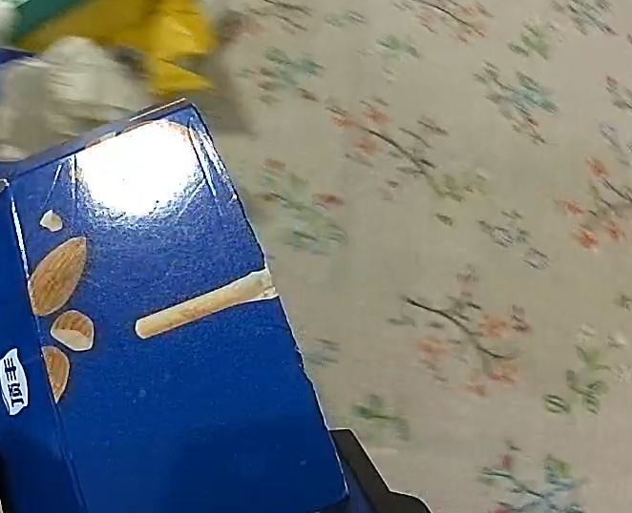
Is pixel <618, 446> in front of pixel <546, 98>, as seen from the camera?
[A] Yes [B] No

[A]

How far does pixel <177, 170> lie from the point of view of this shot?
[A] 19 cm [B] 12 cm [C] 7 cm

[B]

What's the spatial distance between pixel <618, 446> and pixel <66, 26>?
[A] 5 cm [B] 17 cm [C] 30 cm [D] 10 cm

[C]

Who's closer to the camera, pixel <92, 440> or pixel <607, 423>?
[A] pixel <92, 440> [B] pixel <607, 423>

[A]

Depth-wise, which is further back, pixel <66, 26> or pixel <510, 437>?
[A] pixel <66, 26> [B] pixel <510, 437>

[A]

